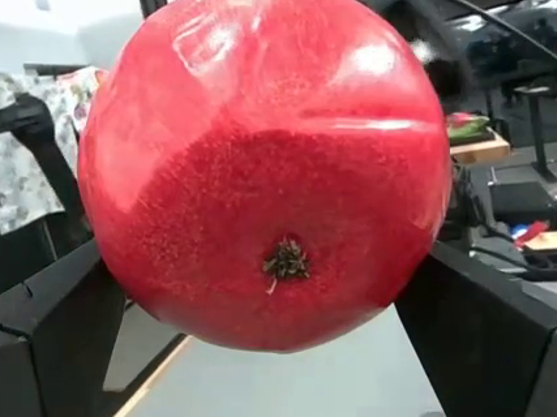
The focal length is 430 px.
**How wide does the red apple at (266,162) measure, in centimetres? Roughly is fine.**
Approx. 7 cm.

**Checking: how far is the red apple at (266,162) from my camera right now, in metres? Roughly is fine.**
Approx. 0.07 m.

